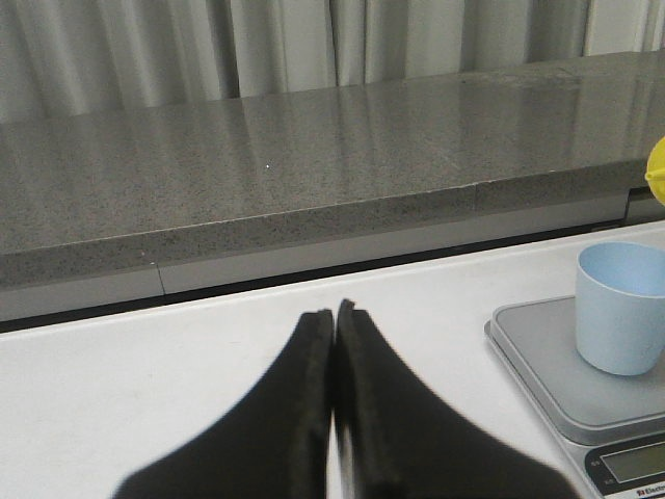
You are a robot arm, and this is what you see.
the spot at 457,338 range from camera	49.5 cm
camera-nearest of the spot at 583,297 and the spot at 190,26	the spot at 583,297
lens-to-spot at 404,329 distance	51.4 cm
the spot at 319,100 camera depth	104.1 cm
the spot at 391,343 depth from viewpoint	49.5 cm
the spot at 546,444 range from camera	37.9 cm
